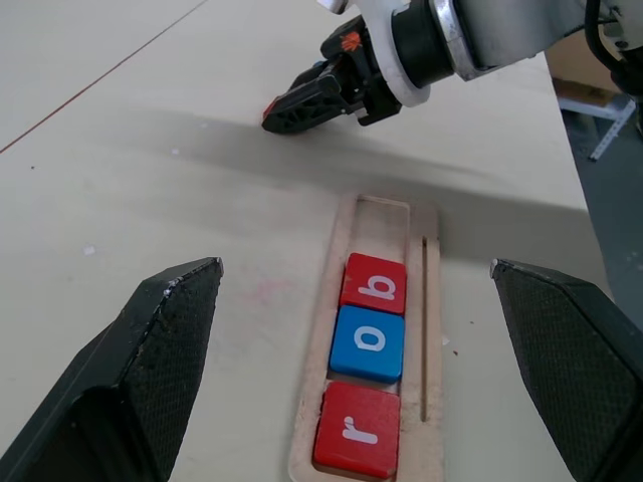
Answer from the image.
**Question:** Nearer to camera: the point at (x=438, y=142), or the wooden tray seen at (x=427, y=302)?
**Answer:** the wooden tray seen at (x=427, y=302)

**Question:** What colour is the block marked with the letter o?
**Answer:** Blue

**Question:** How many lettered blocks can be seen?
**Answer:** Three

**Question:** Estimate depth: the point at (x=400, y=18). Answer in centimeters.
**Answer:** 20.3 centimeters

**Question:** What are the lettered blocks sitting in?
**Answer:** A wooden tray

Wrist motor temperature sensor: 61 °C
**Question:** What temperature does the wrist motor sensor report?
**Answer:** The wrist motor sensor reports 61 °C.

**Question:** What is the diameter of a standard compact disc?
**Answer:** A standard compact disc is 12 centimetres in diameter.

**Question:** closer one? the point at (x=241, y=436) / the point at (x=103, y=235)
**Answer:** the point at (x=241, y=436)

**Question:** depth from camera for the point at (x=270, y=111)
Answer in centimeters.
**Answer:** 25.7 centimeters

